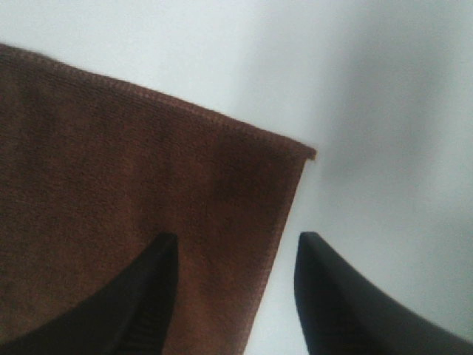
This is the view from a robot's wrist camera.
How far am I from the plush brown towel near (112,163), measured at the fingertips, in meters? 0.082 meters, roughly.
